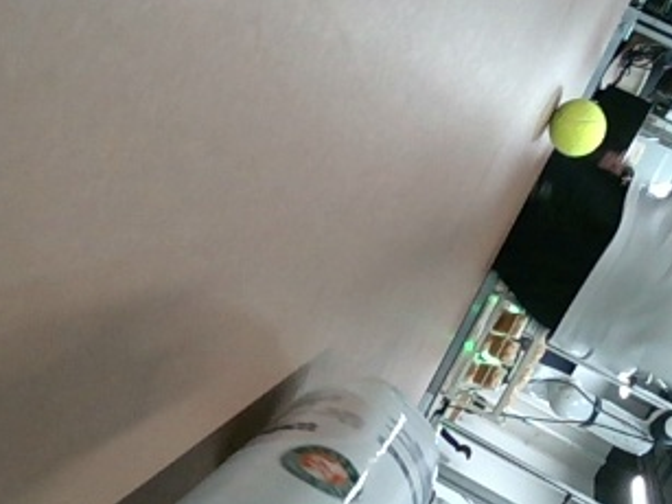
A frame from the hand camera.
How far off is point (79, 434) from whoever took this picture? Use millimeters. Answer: About 175 millimeters
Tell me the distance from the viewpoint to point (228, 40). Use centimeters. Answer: About 15.1 centimeters
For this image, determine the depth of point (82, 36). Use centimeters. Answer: About 11.2 centimeters
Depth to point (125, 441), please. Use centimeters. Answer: About 20.2 centimeters
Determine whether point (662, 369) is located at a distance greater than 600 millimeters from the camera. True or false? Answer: True
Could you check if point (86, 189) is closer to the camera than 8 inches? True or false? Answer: True
